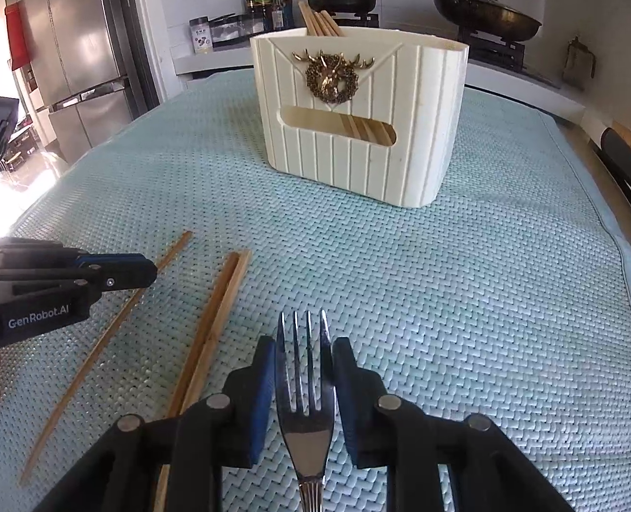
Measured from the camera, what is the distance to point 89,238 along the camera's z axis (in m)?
0.227

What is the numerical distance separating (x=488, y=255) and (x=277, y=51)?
0.210 meters

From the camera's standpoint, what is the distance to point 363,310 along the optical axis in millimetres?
166

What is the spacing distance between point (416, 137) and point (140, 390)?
229 millimetres

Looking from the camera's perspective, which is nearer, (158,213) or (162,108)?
(158,213)

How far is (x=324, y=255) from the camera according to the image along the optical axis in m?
0.196

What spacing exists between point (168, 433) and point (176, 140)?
0.377m

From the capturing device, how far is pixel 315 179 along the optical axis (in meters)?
0.250

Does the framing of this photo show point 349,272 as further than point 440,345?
Yes

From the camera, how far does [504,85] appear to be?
43.1 centimetres

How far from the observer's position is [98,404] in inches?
4.85

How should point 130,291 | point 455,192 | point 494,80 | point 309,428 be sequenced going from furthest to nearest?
point 494,80, point 455,192, point 130,291, point 309,428

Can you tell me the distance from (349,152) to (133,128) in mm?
429

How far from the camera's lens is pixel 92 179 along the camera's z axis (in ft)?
1.008

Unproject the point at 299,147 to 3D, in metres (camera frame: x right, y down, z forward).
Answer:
(-0.013, -0.089, 0.233)

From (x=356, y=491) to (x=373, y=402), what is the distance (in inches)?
2.58

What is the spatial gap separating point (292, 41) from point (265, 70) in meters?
0.037

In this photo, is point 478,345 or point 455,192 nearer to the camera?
point 478,345

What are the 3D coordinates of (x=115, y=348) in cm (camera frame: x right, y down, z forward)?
(-12.5, 5.7, 15.0)

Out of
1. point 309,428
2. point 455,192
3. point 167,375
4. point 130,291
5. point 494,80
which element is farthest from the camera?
point 494,80

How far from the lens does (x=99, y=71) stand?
65.9 cm

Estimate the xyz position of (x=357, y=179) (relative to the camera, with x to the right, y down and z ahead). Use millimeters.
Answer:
(33, -60, 226)

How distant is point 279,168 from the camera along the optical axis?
0.262m
